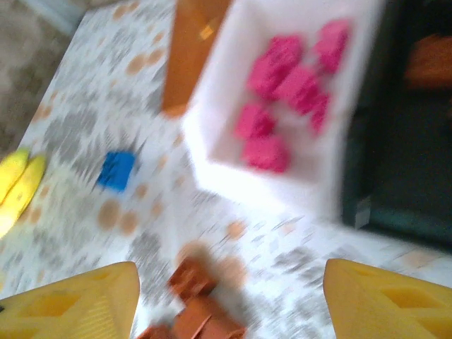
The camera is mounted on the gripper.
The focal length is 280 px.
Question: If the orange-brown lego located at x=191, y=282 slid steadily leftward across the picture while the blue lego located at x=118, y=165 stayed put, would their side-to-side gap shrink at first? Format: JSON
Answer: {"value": "yes"}

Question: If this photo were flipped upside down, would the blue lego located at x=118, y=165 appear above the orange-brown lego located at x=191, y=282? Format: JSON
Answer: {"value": "no"}

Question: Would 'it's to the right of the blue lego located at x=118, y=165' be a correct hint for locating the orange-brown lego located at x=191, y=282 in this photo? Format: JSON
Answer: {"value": "yes"}

